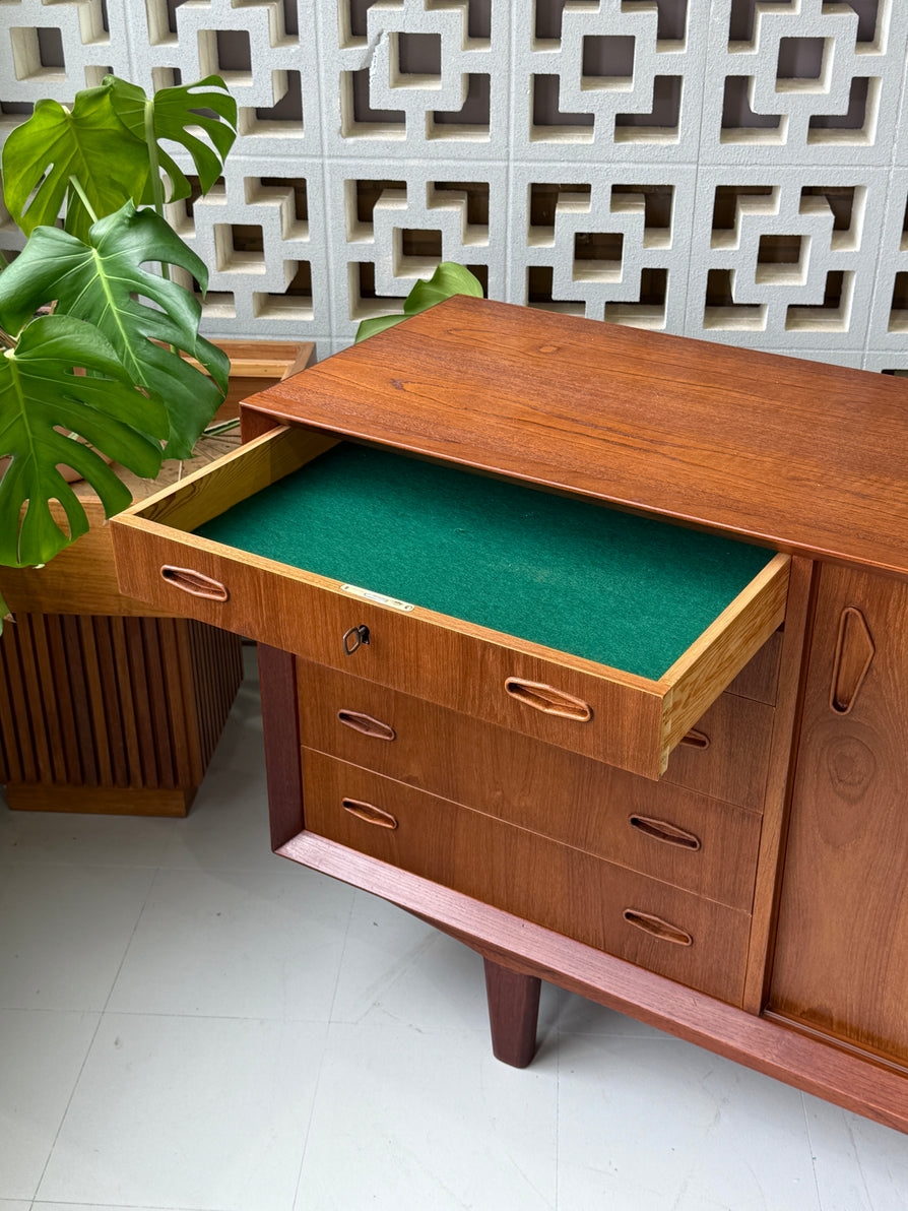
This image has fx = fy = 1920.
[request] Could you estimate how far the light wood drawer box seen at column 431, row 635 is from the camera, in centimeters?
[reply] 149.8 centimeters.
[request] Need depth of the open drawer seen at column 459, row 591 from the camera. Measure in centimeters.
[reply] 159.9 centimeters.
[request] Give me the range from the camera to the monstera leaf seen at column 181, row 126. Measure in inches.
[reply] 80.6 inches.
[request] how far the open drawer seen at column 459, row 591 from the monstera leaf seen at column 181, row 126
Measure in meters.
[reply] 0.732 meters.
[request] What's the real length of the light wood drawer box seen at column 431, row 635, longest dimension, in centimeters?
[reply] 49.4 centimeters.
